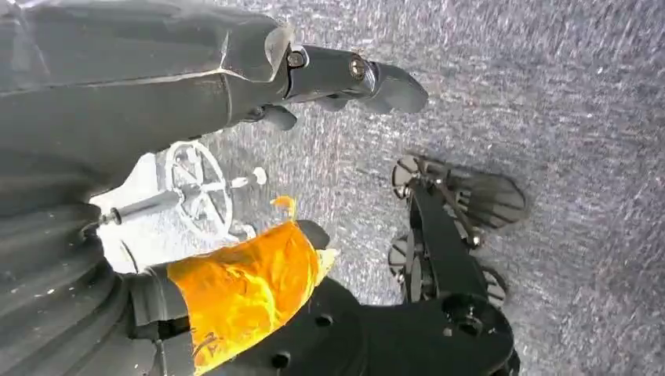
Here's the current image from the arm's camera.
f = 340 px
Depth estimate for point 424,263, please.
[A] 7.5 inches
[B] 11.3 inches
[B] 11.3 inches
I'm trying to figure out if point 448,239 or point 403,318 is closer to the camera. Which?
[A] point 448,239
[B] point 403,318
[B] point 403,318
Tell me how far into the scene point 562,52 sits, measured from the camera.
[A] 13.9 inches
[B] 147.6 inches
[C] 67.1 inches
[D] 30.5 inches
[A] 13.9 inches
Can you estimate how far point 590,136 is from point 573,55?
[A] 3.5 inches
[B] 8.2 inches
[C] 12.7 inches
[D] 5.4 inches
[A] 3.5 inches
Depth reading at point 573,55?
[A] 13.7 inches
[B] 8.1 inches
[A] 13.7 inches
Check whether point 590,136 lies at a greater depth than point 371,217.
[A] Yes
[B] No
[B] No
